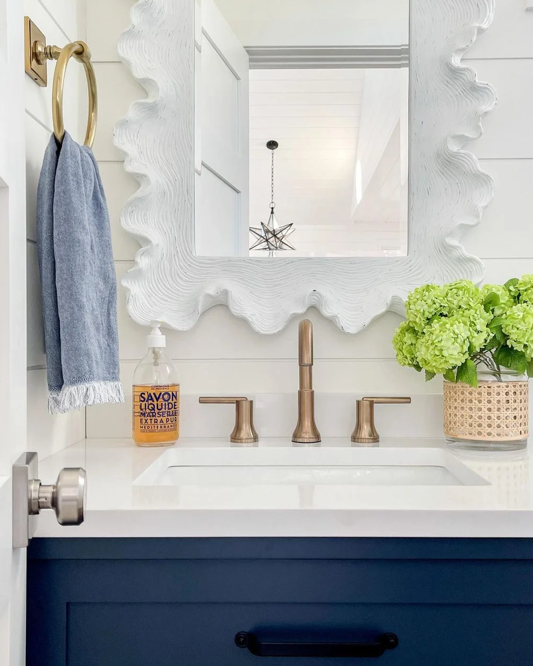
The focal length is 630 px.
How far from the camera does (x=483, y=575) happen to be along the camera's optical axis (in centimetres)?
73

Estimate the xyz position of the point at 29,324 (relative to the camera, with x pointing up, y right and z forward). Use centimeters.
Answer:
(1, -37, 98)

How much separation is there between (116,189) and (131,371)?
39 centimetres

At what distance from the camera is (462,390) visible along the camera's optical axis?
1.14 metres

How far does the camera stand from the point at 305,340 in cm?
123

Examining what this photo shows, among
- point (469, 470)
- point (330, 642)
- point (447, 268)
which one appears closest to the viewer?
point (330, 642)

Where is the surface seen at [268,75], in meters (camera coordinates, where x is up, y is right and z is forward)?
(0.54, 0.01, 1.32)

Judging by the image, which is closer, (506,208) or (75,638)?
(75,638)

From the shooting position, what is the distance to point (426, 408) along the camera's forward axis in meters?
1.32

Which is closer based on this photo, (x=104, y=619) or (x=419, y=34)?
(x=104, y=619)

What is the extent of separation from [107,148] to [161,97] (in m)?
0.16

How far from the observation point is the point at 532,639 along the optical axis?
73 cm

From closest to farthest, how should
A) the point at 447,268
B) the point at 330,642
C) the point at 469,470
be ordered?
the point at 330,642
the point at 469,470
the point at 447,268

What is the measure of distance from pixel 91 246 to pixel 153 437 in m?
0.38

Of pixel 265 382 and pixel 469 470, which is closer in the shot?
pixel 469 470

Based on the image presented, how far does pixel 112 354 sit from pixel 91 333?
106 millimetres

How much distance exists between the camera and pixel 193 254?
4.32 ft

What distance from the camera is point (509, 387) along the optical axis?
1125 mm

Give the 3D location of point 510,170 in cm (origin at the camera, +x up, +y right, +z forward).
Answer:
(34, 51, 132)

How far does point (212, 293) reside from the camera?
1.29 metres

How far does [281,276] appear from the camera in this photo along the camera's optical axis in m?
1.31

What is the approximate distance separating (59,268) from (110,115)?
0.52 metres

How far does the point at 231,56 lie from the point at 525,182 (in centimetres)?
68
